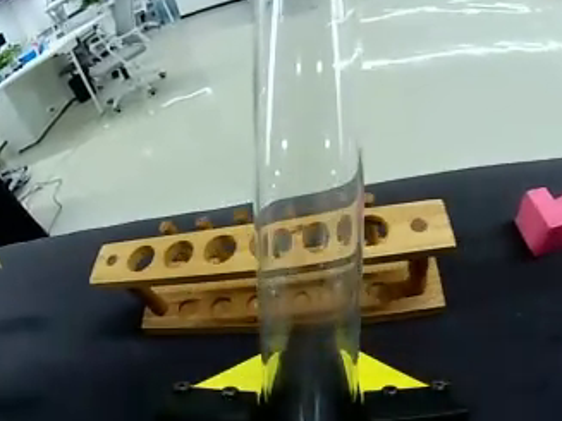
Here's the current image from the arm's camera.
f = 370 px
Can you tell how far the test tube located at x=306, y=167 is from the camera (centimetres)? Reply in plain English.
Along the camera's viewing axis, the test tube located at x=306, y=167 is 9.0 cm out.

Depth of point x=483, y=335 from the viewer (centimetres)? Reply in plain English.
In this image, the depth of point x=483, y=335 is roughly 21.2 cm.

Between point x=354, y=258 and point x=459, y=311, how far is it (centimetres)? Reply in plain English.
The segment joining point x=459, y=311 and point x=354, y=258 has a length of 18.7 cm.

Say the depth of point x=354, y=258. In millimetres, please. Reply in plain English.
The camera sees point x=354, y=258 at a depth of 90 mm.

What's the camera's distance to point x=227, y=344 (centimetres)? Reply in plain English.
From the lens, point x=227, y=344 is about 26.4 cm away.

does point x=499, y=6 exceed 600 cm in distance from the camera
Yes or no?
No

